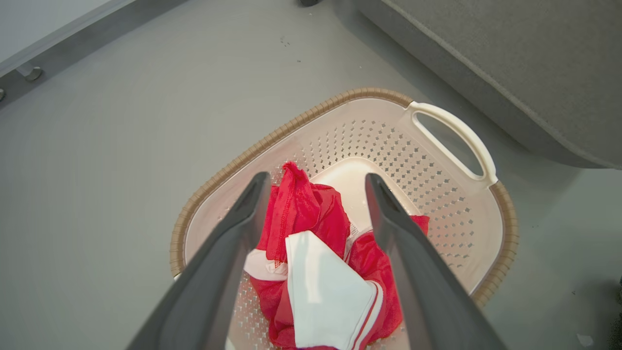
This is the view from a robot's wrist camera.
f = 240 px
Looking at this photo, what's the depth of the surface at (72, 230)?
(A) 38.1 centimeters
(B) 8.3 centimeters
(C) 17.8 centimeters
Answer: (A) 38.1 centimeters
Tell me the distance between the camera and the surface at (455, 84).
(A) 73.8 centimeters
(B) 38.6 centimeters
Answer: (B) 38.6 centimeters
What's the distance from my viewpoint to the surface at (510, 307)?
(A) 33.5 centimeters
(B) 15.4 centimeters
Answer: (A) 33.5 centimeters
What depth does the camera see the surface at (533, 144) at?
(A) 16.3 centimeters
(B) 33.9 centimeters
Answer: (B) 33.9 centimeters
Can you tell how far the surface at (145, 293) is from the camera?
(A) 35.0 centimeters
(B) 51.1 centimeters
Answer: (A) 35.0 centimeters
